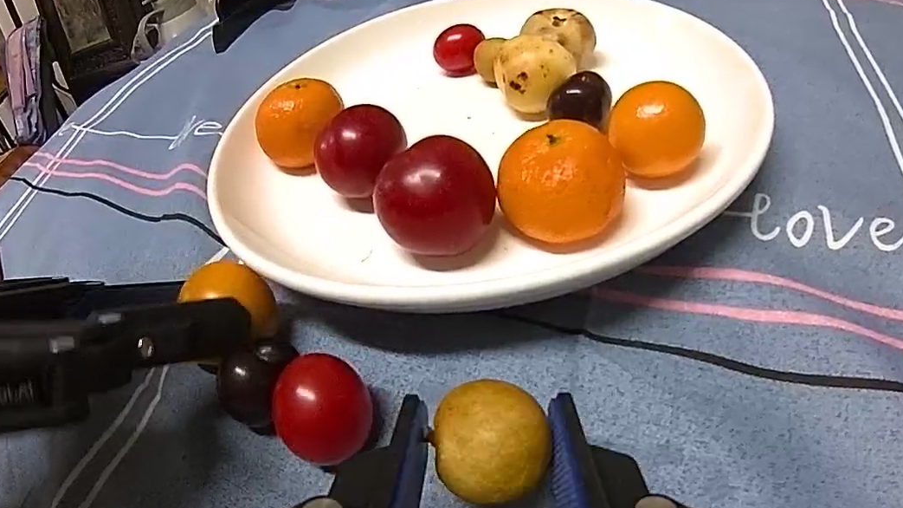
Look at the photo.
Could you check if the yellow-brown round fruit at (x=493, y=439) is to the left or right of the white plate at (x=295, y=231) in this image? right
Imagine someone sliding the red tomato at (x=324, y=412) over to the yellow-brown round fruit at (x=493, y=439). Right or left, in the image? right
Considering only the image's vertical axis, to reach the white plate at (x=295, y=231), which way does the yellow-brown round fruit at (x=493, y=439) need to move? up
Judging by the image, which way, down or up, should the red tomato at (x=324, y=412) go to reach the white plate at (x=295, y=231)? up
